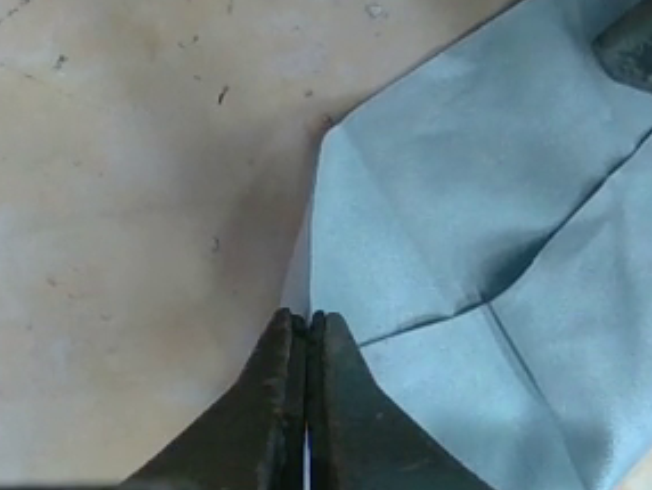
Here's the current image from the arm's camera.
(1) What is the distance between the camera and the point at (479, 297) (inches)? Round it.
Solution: 7 in
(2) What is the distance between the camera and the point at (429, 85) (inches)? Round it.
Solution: 7 in
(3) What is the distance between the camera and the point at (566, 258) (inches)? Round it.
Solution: 7 in
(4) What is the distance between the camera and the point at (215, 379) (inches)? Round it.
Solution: 6 in
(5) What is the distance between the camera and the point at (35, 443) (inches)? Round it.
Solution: 6 in
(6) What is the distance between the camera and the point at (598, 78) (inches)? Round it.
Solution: 7 in
